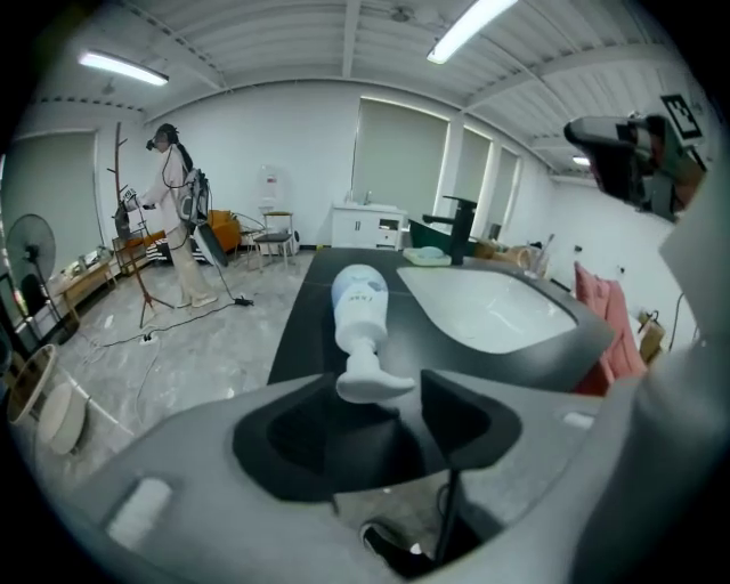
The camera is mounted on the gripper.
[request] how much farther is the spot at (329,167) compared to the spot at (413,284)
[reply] 72.4 inches behind.
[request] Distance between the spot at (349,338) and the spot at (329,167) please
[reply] approx 109.8 inches
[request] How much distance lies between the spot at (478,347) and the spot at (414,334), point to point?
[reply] approx 3.4 inches
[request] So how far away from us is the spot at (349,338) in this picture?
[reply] I'd estimate 5.7 inches.
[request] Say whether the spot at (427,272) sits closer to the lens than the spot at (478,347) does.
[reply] no
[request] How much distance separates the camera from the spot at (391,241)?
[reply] I'd estimate 94.4 inches.
